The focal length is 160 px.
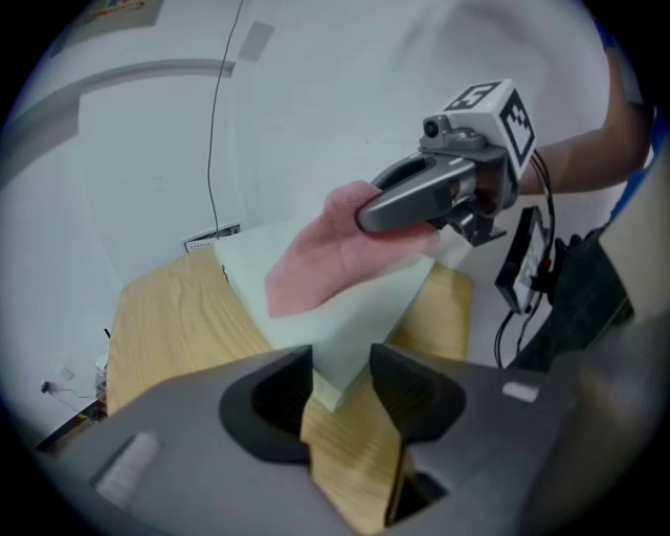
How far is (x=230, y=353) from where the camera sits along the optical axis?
15.1cm

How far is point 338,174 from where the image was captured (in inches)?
16.16

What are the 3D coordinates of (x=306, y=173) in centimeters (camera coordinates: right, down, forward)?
(-10.7, -32.3, 48.3)

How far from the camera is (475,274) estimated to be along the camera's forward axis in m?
0.287

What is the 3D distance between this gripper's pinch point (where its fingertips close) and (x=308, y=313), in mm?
52

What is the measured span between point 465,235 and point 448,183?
0.263 ft

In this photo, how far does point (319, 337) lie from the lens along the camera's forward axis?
0.367ft

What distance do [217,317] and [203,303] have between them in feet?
0.167

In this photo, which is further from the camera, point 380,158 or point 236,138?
point 236,138

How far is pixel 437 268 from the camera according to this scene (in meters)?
0.314

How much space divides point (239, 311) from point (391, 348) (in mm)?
210

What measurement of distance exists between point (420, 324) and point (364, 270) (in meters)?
0.119

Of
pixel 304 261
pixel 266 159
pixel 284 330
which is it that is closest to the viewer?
pixel 284 330

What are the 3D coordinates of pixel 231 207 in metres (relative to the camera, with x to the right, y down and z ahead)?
(-0.515, -0.295, 0.657)

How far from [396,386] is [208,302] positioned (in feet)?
0.918

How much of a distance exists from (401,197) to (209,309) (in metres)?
0.285

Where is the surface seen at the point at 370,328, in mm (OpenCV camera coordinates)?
(25, 47, 119)

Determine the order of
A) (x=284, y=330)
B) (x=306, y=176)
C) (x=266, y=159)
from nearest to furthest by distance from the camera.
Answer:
1. (x=284, y=330)
2. (x=306, y=176)
3. (x=266, y=159)

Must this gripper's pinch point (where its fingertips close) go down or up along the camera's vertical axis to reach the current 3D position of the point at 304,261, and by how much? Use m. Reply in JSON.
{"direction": "up", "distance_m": 0.060}

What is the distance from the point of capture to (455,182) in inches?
3.72

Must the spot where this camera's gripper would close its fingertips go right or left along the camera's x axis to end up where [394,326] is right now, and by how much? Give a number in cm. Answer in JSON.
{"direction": "right", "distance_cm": 3.9}

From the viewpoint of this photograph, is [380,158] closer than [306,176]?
Yes

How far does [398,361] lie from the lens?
6.9 centimetres

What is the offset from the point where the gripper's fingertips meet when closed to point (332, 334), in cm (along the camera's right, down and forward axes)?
(-1.2, -0.3, 0.4)

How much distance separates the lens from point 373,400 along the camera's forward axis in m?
0.122

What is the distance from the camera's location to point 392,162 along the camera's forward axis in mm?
312
